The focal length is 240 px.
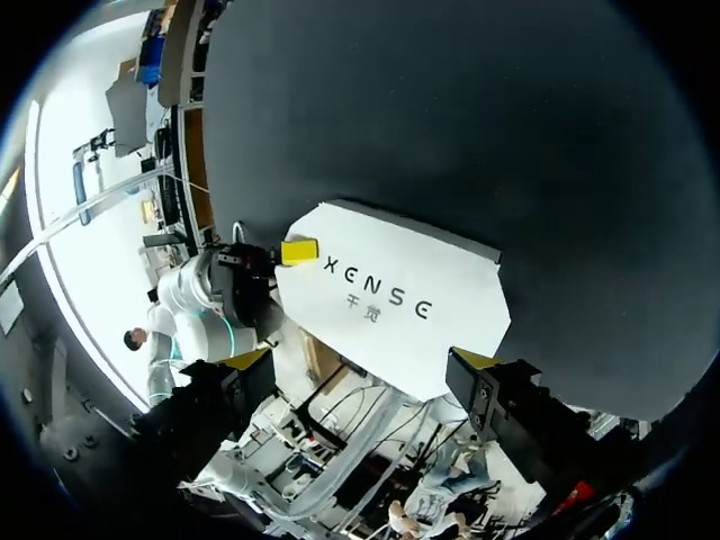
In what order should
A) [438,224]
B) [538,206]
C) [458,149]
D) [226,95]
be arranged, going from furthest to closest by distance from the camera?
[226,95] → [438,224] → [458,149] → [538,206]

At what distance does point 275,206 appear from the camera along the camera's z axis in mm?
375

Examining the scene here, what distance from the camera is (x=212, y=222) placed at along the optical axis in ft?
4.330

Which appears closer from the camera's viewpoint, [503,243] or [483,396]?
[483,396]

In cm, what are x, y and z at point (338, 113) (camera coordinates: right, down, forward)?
(-2.9, -18.5, 23.4)

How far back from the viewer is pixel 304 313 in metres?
0.254

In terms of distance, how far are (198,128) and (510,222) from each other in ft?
4.818

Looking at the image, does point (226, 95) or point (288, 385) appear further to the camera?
point (288, 385)

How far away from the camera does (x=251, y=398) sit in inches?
3.16

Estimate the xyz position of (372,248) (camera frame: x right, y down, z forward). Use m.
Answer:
(0.010, -0.021, 0.224)

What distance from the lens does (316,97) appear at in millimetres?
238

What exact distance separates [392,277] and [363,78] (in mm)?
217

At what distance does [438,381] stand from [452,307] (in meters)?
0.071

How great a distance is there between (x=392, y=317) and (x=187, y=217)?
1.301 m

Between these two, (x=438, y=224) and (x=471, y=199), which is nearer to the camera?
(x=471, y=199)

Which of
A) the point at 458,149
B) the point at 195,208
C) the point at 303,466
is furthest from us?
the point at 303,466

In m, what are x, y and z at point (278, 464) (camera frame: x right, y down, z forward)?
(-1.966, 4.507, 3.887)

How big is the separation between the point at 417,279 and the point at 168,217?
4.798 ft

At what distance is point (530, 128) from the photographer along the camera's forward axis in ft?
0.435

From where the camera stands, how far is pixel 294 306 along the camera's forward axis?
0.261 m

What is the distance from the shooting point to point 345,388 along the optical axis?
200.5cm

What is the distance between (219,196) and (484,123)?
0.592 m

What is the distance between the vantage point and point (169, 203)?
37.66 inches
